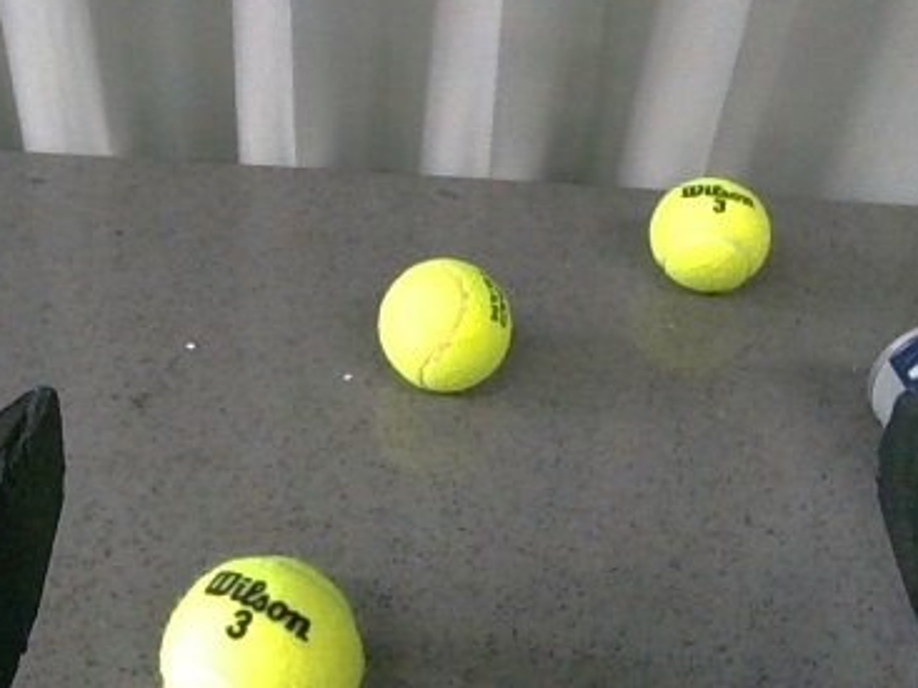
Give the depth of the tennis ball at column 258, row 644 relative to the camera. Use centimetres.

Estimated at 31.3 cm.

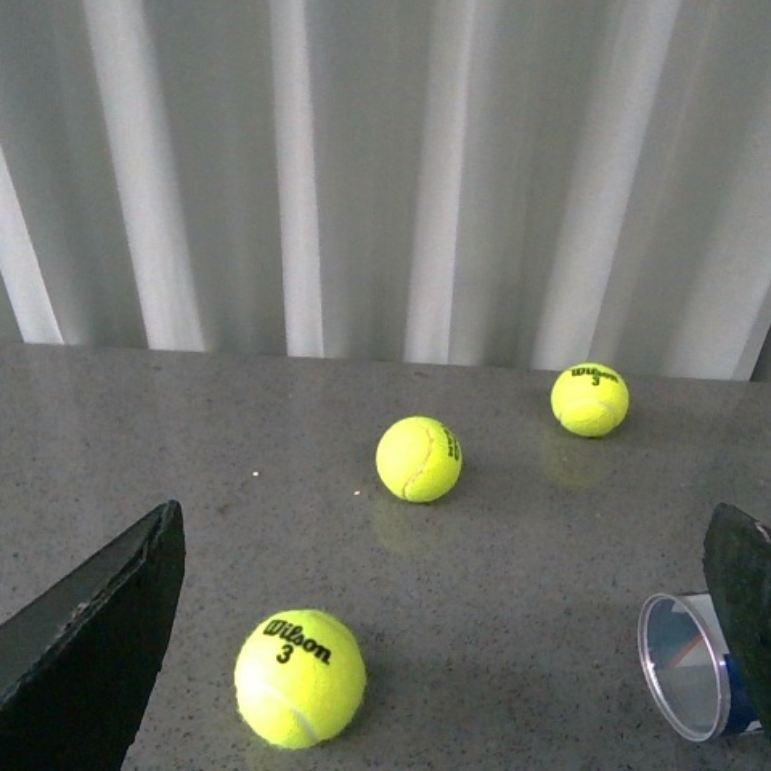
Give the depth of the tennis ball at column 299, row 675 relative to the camera. Use centimetres.

Estimated at 30.9 cm.

